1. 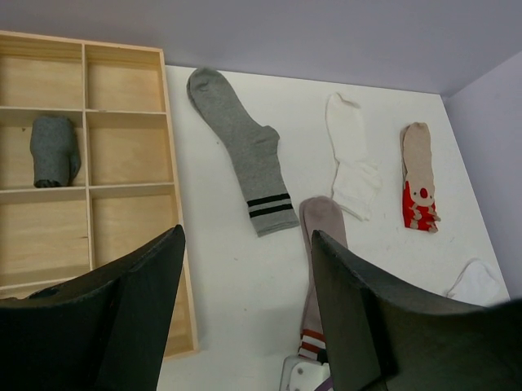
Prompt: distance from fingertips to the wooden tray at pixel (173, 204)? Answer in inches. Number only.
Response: 13.1

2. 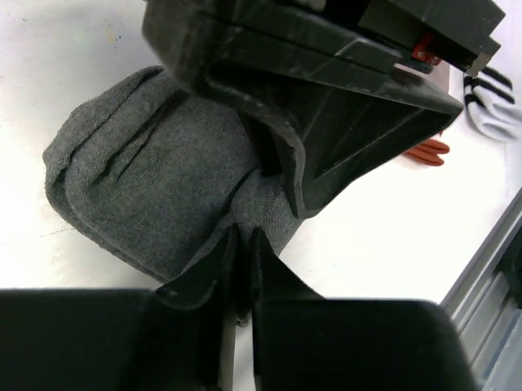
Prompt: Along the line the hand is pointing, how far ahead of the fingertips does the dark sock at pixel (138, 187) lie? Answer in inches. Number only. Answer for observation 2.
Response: 0.5

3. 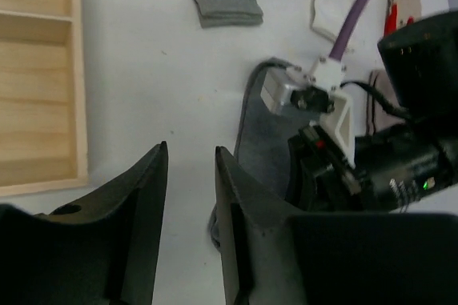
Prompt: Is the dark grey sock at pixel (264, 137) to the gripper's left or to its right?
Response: right

